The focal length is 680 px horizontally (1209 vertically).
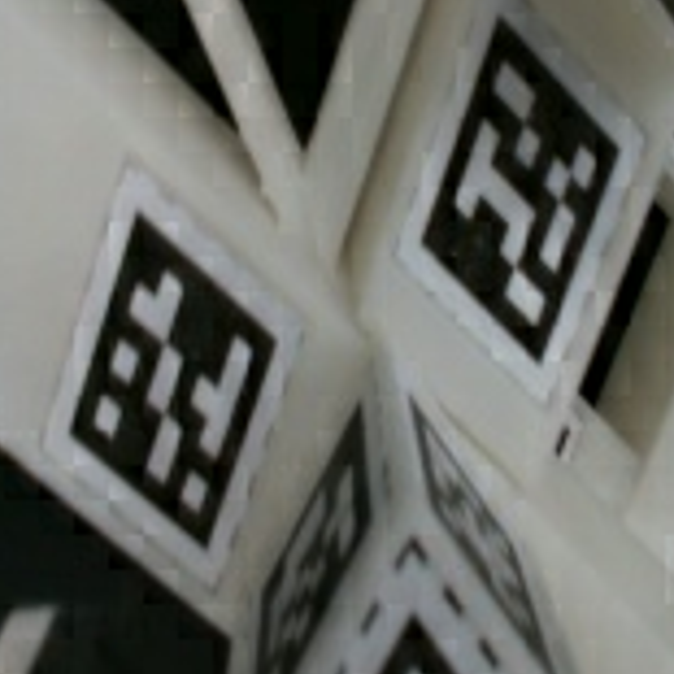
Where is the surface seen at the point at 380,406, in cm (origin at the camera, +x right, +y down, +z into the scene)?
(0.5, 0.5, 8.2)

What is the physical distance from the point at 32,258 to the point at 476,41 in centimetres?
5.8

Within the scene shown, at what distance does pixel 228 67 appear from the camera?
0.10 m

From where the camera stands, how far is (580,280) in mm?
93

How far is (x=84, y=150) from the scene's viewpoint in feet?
0.29

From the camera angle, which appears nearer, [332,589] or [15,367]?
[332,589]

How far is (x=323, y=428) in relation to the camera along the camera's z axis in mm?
95

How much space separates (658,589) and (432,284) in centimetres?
5.8

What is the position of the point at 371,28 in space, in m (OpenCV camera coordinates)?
(0.005, -0.024, 0.094)

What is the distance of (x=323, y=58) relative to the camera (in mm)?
185

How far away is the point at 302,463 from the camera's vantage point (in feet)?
0.32

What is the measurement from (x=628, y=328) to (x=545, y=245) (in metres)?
0.12

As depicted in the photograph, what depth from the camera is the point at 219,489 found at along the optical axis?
96 mm

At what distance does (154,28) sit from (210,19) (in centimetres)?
9.6

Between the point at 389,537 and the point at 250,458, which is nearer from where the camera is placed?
the point at 389,537

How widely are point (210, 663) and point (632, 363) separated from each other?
0.444ft

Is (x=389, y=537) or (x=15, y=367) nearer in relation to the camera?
(x=389, y=537)

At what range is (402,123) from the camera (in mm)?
93

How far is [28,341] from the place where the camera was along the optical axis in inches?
3.62

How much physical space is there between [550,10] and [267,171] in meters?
0.04

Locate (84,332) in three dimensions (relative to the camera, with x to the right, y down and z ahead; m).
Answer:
(-0.032, 0.000, 0.092)
